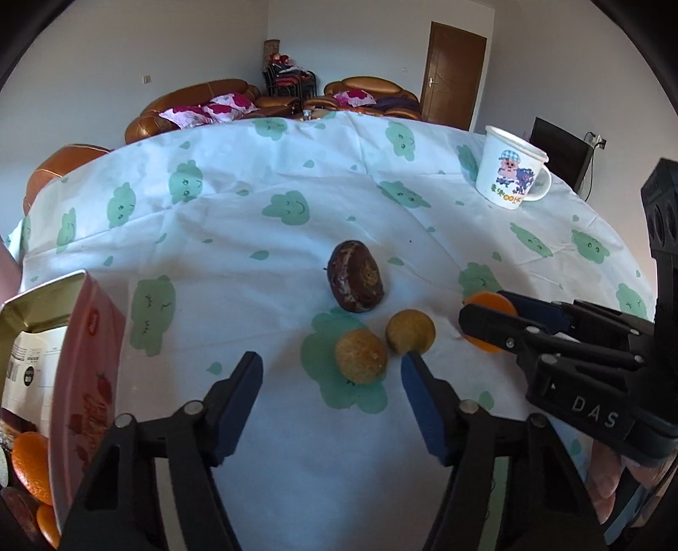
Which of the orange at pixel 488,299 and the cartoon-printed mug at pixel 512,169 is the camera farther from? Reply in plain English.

Looks like the cartoon-printed mug.

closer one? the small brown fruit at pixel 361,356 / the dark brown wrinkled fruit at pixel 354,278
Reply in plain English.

The small brown fruit is the nearer one.

